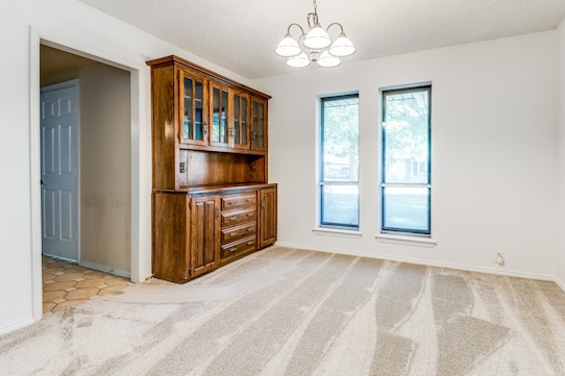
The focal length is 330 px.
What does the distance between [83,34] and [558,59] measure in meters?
4.38

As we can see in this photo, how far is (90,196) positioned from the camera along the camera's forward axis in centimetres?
372

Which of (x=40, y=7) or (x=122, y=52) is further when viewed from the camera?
(x=122, y=52)

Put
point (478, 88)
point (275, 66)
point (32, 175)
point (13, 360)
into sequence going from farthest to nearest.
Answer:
point (275, 66) → point (478, 88) → point (32, 175) → point (13, 360)

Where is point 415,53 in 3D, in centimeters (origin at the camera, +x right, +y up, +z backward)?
(156, 158, -378)

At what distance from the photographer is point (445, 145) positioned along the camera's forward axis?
3693 mm

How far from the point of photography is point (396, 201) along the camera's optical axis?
13.5ft

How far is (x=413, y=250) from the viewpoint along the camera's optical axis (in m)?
3.91

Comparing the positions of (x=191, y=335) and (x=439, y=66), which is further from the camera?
(x=439, y=66)

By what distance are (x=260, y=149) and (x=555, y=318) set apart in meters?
3.50

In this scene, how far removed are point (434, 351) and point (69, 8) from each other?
11.9ft

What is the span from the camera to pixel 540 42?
324 centimetres

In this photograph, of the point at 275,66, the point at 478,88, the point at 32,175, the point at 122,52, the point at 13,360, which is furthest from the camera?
the point at 275,66

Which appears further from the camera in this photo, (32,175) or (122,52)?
(122,52)

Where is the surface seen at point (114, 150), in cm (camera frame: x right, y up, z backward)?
(-181, 40, -346)

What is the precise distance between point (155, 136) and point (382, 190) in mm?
2747

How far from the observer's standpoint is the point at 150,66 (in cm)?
323

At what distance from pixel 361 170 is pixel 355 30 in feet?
5.46

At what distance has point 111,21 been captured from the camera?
2.88 meters

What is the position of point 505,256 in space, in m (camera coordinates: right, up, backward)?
(2.35, -0.72, -3.48)

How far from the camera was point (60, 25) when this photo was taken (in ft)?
8.26

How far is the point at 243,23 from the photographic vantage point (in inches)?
120

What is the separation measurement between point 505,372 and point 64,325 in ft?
9.17
